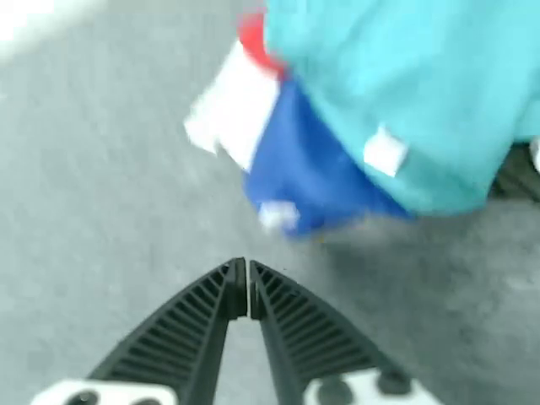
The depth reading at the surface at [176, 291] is 21.8 centimetres.
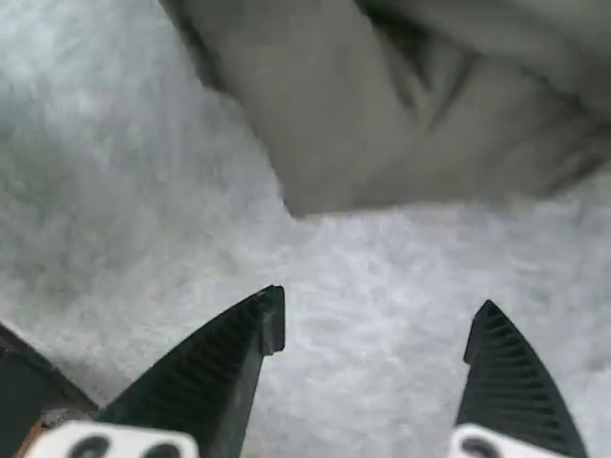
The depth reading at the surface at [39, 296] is 21.7 centimetres.
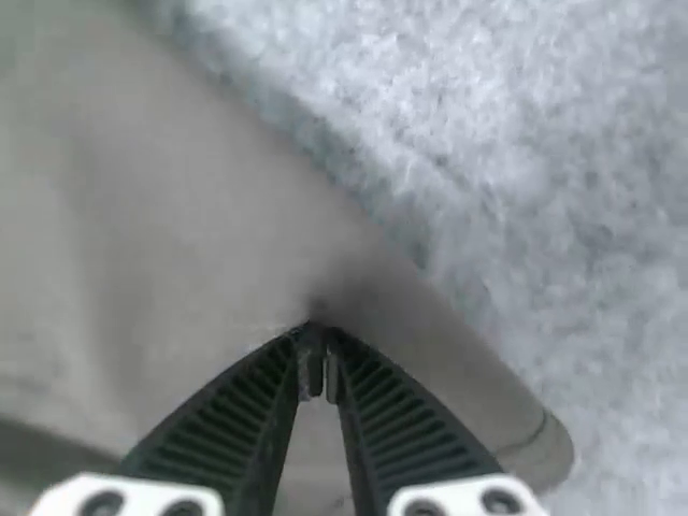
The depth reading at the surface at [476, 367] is 14.4 centimetres.
